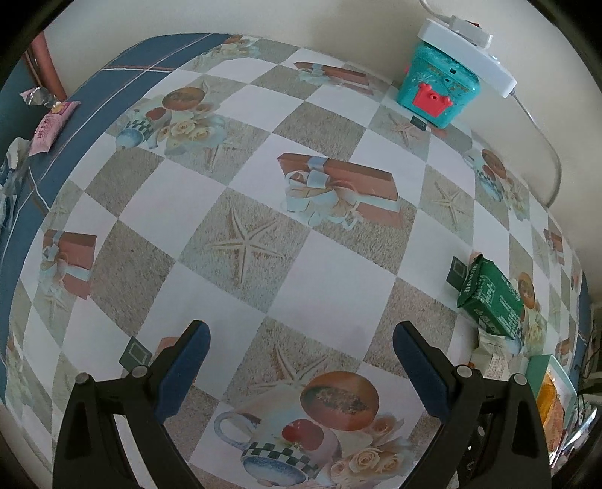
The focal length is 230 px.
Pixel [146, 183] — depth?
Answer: It's 14.5 centimeters away.
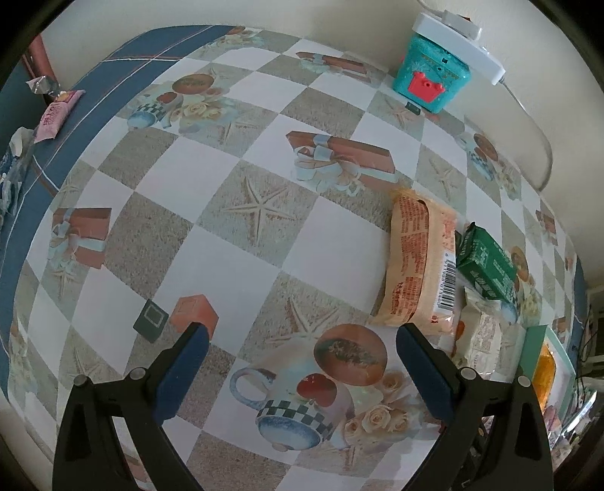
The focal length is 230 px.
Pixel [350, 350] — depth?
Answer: It's 14.1 centimeters away.
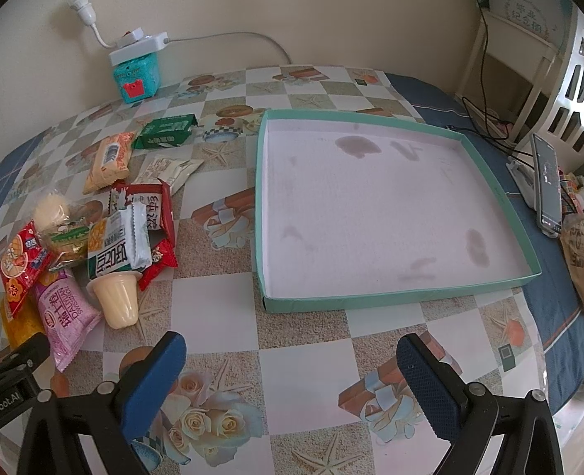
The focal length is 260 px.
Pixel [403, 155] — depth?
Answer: It's 29.3 centimeters away.
